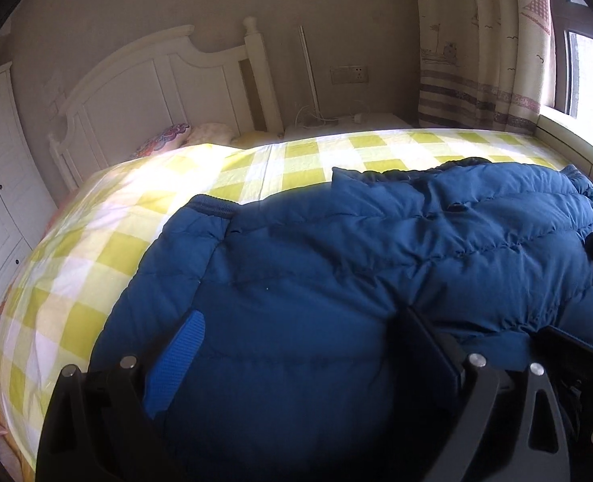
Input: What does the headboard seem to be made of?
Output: It looks like painted wood.
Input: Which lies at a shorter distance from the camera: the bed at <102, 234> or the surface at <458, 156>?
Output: the bed at <102, 234>
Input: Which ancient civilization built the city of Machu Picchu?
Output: Machu Picchu was built by the Inca in the fifteenth century.
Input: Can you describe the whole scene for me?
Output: A dark blue quilted garment is spread out on a bed with a yellow and white checked cover, in a bedroom with a pale headboard and a curtained window. Dark gripper parts reach in from the bottom of the view, close to the garment.
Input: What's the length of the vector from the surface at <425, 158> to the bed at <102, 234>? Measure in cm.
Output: 46 cm
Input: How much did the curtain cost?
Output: The photo can't tell me that.
